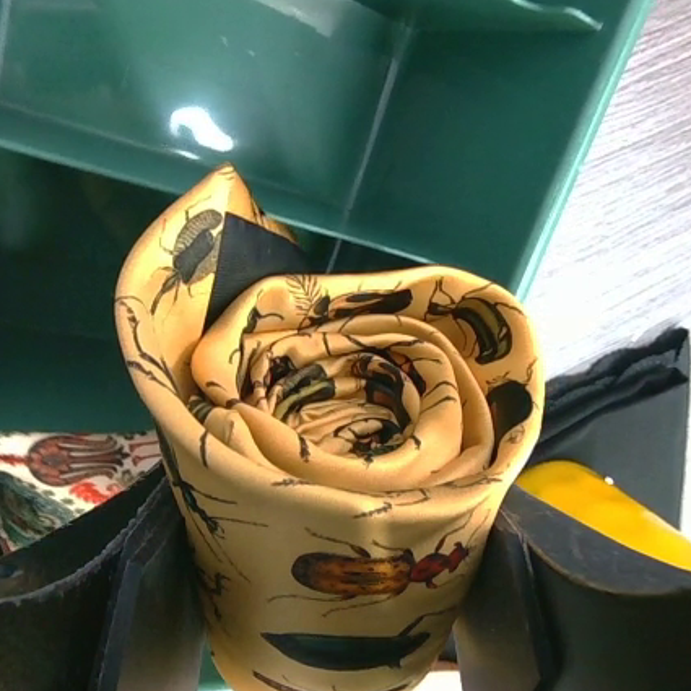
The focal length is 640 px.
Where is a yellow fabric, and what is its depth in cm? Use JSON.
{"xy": [350, 420], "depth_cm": 10.7}
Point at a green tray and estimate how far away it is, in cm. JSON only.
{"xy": [423, 147], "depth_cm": 18.8}
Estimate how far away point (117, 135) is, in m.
0.178
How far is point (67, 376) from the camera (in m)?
0.169
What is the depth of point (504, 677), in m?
0.088
